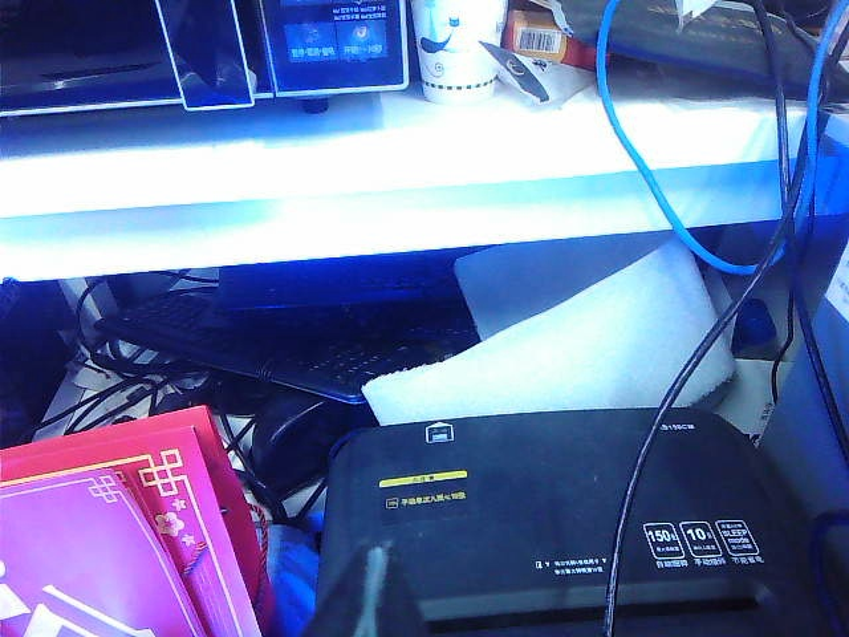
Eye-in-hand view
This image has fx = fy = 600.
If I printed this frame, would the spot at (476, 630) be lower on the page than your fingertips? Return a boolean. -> True
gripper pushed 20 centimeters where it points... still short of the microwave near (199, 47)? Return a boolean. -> True
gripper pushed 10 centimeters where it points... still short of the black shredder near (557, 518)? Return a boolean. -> True
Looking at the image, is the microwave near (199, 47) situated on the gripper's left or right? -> left
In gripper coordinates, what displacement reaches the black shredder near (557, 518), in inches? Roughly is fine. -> 4 to the right, 10 down, 9 forward
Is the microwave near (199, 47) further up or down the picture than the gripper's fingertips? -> Up
